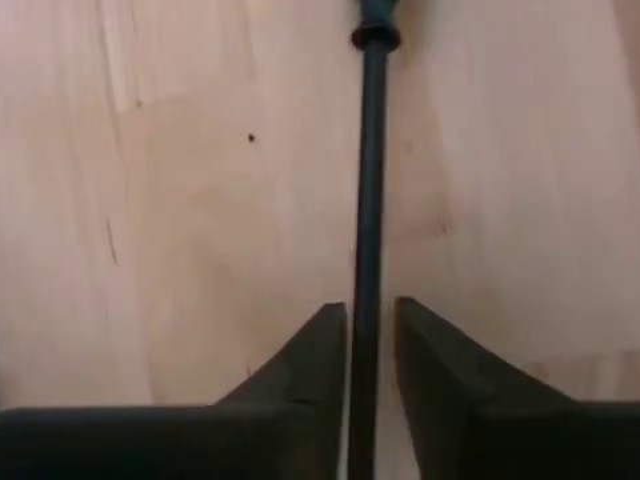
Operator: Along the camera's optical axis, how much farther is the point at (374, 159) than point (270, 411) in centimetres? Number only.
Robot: 6.9
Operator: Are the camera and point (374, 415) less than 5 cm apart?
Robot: nope
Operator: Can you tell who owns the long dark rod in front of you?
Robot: No, I can't tell who owns it from a photo.
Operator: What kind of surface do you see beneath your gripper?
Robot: It's a light-coloured wooden surface with visible grain and a few dark marks.
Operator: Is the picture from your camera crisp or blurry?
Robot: It's rather blurry, with soft edges and little fine detail.
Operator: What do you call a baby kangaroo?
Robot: A joey
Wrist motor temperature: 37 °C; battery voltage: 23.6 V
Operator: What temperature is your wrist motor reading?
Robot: 37 °C
